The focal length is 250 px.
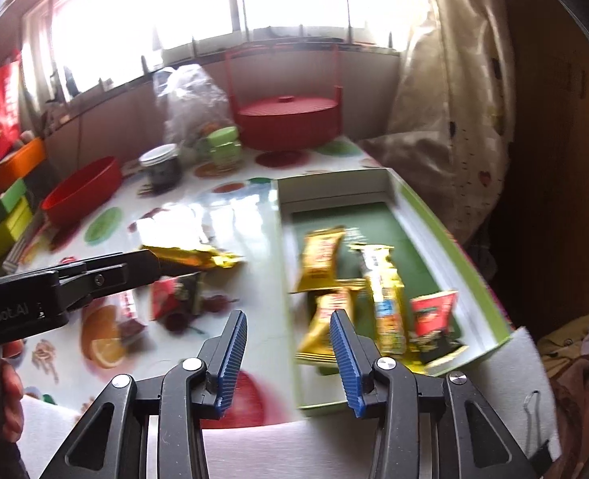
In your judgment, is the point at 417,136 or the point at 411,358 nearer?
the point at 411,358

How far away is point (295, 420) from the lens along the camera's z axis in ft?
0.421

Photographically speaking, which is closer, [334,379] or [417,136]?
[334,379]

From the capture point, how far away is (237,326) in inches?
4.03

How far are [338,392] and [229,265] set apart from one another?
13.7 cm

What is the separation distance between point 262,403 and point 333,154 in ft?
1.282

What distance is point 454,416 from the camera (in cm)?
4.6

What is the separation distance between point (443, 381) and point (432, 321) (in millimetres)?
92

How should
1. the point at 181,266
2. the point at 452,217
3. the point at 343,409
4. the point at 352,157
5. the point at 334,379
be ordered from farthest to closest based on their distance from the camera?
the point at 452,217, the point at 352,157, the point at 181,266, the point at 334,379, the point at 343,409

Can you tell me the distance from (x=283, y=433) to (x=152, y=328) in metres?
0.143

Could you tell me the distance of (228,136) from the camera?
375 millimetres

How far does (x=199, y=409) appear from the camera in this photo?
5.9 centimetres

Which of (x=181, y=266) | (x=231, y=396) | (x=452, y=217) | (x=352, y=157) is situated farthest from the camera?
(x=452, y=217)

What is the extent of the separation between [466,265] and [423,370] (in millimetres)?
91

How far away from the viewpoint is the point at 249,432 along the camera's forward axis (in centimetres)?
11.9

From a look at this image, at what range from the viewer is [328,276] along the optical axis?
18.6 cm

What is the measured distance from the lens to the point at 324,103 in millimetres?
448

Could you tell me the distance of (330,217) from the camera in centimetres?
27.5

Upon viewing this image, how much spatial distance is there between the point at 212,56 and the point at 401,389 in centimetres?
70.0

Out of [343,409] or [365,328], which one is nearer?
[343,409]

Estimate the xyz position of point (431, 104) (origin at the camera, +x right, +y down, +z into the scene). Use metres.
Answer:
(0.390, -0.388, 0.545)

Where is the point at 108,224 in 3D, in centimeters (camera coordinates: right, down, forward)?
(-30.2, -2.9, 31.7)

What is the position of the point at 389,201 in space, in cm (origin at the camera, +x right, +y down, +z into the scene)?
(11.8, -4.8, 29.0)
